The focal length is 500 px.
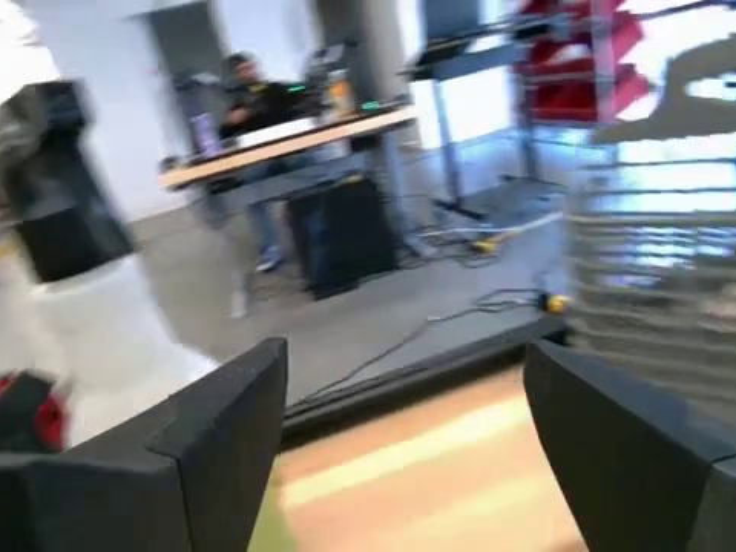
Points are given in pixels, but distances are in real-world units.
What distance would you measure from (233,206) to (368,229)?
0.672 m

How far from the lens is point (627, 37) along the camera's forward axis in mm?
3179

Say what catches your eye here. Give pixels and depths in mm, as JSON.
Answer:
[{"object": "desk", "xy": [299, 144], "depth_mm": 2134}]

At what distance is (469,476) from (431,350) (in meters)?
1.494

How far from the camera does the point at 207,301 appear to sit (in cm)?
265.9

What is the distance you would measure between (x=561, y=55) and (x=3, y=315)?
4063mm

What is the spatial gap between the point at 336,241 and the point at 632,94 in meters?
2.316

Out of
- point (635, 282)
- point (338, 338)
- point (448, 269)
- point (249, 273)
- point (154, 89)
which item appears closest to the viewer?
point (635, 282)

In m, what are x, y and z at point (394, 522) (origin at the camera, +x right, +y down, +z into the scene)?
(0.015, 0.139, 0.278)

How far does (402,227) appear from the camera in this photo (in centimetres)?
269.4

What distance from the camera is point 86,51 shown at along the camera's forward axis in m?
3.889

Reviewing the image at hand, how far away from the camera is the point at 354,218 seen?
7.792 feet

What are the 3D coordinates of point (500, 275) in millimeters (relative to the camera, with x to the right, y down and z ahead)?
(590, -3, 2229)

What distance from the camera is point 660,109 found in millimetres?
305

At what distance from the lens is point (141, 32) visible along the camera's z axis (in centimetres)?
389.5

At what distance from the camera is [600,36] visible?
313.8 centimetres

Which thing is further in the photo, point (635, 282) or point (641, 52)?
point (641, 52)

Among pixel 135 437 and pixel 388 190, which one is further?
pixel 388 190
